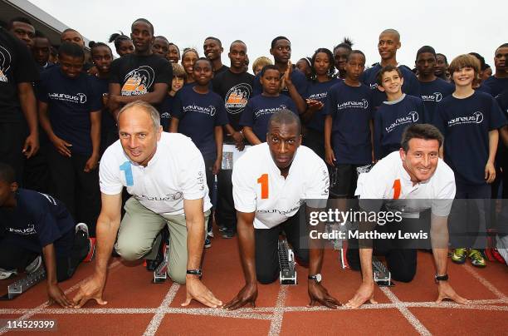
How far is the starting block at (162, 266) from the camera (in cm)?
359.4
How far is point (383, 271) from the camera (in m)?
3.45
